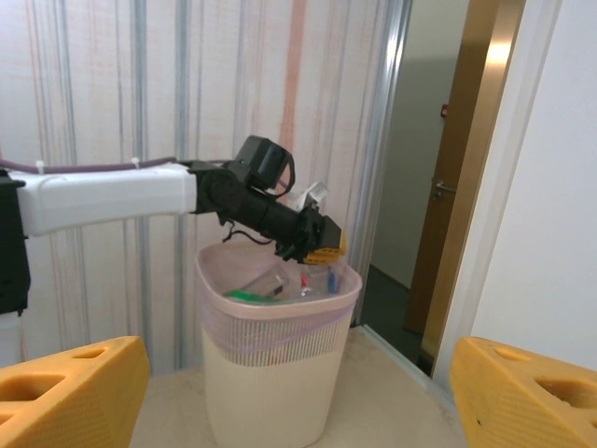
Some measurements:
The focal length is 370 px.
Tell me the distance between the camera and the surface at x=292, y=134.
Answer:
The surface at x=292, y=134 sits 0.813 meters from the camera.
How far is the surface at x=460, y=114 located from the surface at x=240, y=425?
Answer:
Going straight from the surface at x=460, y=114 to the surface at x=240, y=425 covers 1.967 meters.
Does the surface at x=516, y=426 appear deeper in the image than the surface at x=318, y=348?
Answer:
Nope
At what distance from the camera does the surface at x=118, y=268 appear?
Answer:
The camera is separated from the surface at x=118, y=268 by 0.721 meters.
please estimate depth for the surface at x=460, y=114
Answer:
From the lens, the surface at x=460, y=114 is about 2.004 meters away.
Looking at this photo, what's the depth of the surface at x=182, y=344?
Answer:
The range from the camera to the surface at x=182, y=344 is 0.838 meters.
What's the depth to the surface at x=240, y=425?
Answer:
In camera coordinates, the surface at x=240, y=425 has a depth of 0.560 meters.
